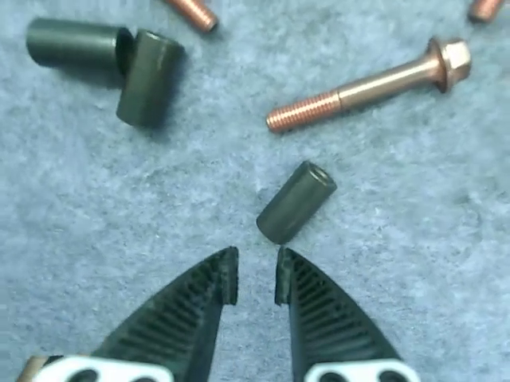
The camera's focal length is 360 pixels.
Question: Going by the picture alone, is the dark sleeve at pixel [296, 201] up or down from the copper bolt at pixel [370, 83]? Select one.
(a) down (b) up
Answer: a

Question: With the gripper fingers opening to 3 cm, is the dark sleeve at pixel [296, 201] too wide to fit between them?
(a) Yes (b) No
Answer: b

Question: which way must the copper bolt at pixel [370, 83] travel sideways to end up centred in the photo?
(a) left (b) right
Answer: a

